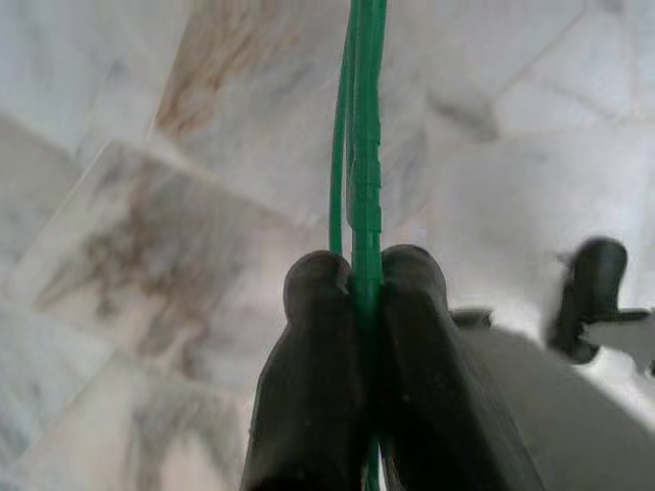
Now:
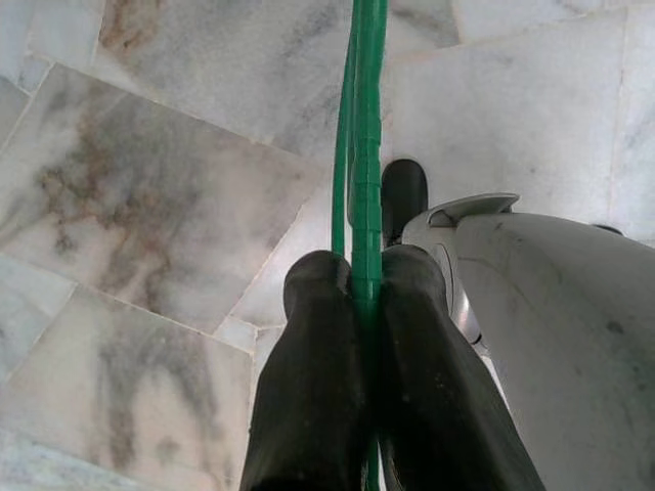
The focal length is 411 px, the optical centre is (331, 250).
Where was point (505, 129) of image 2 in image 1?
[539, 220]
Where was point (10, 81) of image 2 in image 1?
[67, 155]
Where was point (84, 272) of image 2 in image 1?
[123, 336]
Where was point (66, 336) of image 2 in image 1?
[100, 397]
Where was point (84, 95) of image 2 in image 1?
[136, 171]
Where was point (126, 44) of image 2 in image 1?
[181, 126]
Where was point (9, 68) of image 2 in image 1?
[69, 142]
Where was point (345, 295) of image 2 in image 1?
on the gripper
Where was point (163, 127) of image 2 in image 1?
[210, 203]
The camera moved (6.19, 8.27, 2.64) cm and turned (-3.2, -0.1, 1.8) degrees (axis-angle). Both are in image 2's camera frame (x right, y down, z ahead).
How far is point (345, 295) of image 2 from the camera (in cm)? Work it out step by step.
In image 1: it moves with the camera, so can't triangulate
Depth: about 7.5 cm
